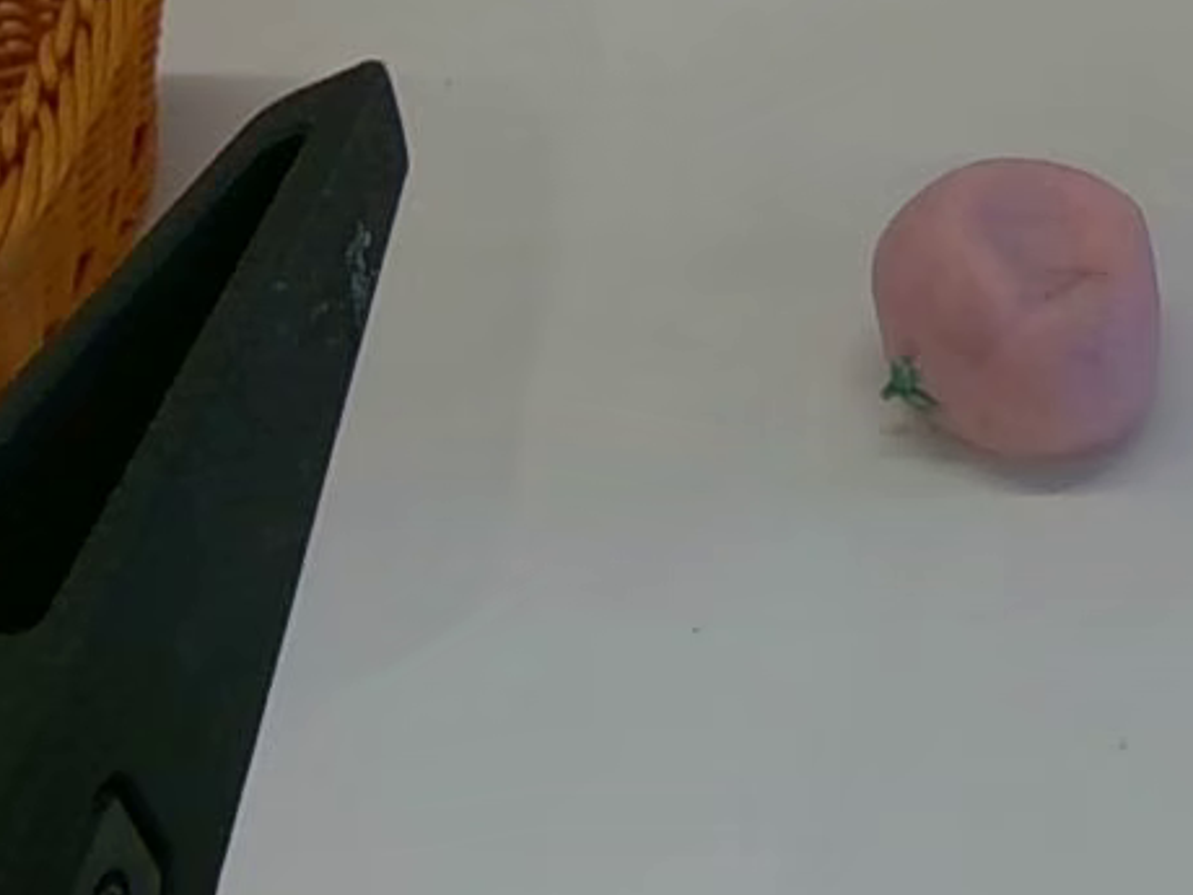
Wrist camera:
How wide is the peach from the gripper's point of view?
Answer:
approximately 0.063 metres
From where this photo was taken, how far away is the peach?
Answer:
approximately 0.372 metres
